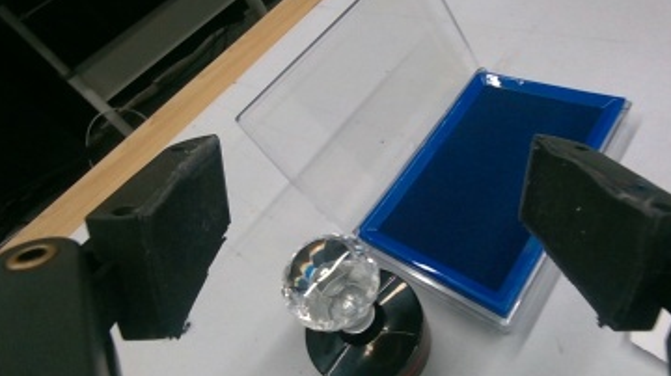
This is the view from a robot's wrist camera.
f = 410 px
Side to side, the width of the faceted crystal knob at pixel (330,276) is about 1.3 inches.
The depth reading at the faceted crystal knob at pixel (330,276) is 5.4 inches.
